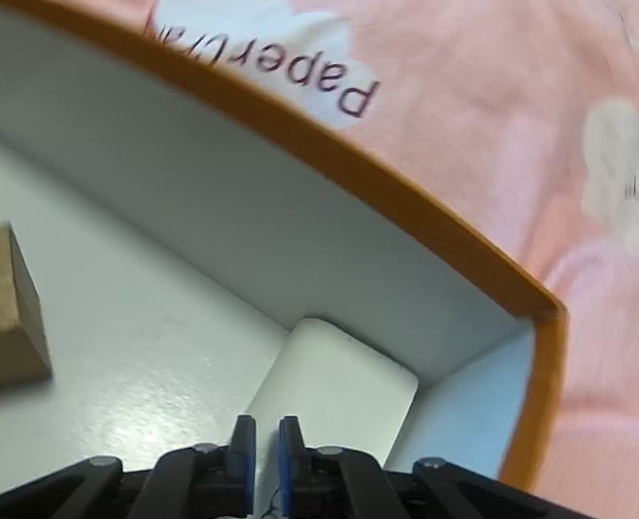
Checking: how far is the point at (190, 291) from my camera right now, in mm? Tell me briefly.
Answer:
Maybe 199 millimeters.
How far are the point at (546, 175) and the point at (602, 72) from each other, in mm? Tell me briefly.
Answer:
120 millimeters or so.
What distance is there between the point at (190, 291) and the point at (442, 242), in mm? Answer in a sentence.
Answer:
I'd say 112 millimeters.
